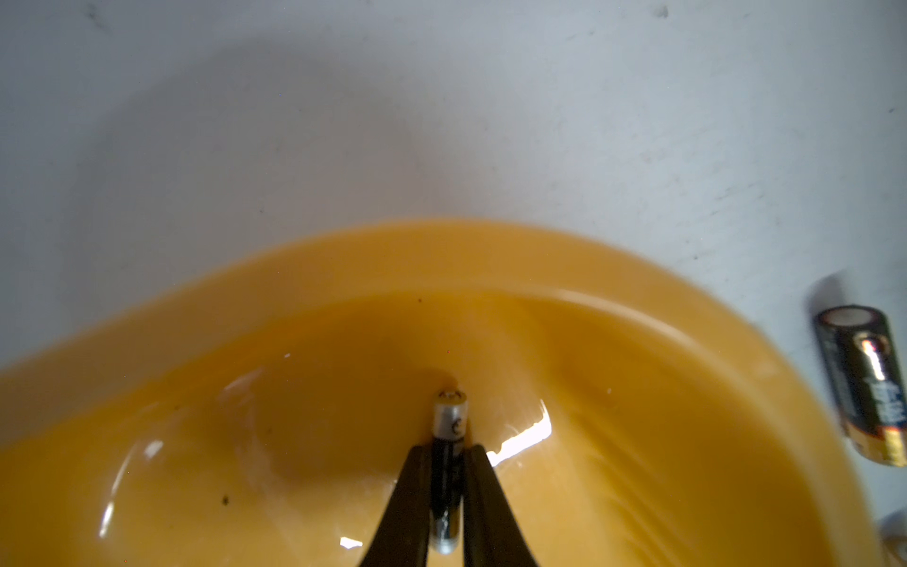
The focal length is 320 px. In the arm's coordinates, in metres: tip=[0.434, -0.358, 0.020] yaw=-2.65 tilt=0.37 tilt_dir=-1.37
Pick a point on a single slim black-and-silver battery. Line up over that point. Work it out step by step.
Single slim black-and-silver battery: pixel (447, 471)
Where the gripper would land: (450, 458)
Offset right in the picture ≈ -0.002 m
Offset up in the picture ≈ 0.001 m
Picture right, in the arm's axes = (cos(yaw), sin(yaw)) = (cos(-2.65), sin(-2.65)) = (-0.882, -0.472)
Picture up, in the arm's axes = (-sin(yaw), cos(yaw)) = (0.472, -0.882)
Move = offset right · picture right + offset up · picture up = -0.002 · (-0.882, -0.472) + 0.001 · (0.472, -0.882) = (0.002, 0.000) m
Goal = tip + move = (0.434, -0.358) + (0.002, 0.000) = (0.436, -0.358) m
Length of the move = √(0.002² + 0.000²) = 0.002 m
Lined up already (within 0.02 m)? 0.002 < 0.02, so yes
